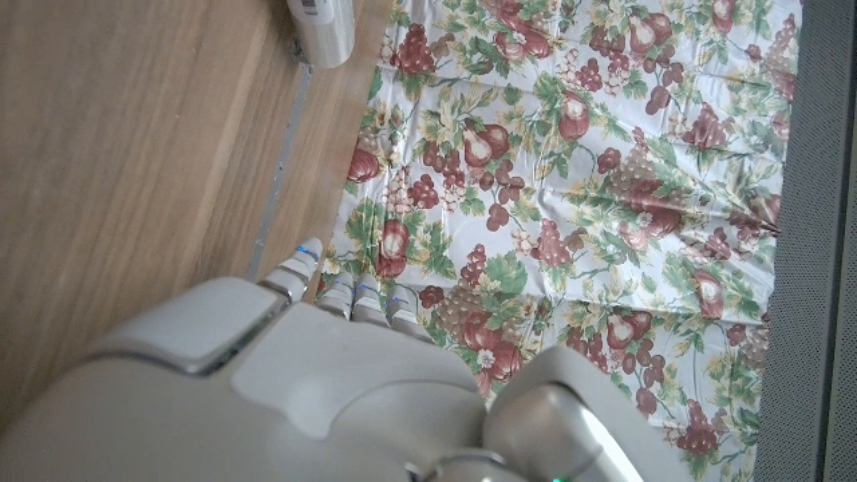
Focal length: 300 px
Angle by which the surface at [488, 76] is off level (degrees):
85°
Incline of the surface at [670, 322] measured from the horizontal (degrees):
85°
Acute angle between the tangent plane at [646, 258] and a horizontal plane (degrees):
88°
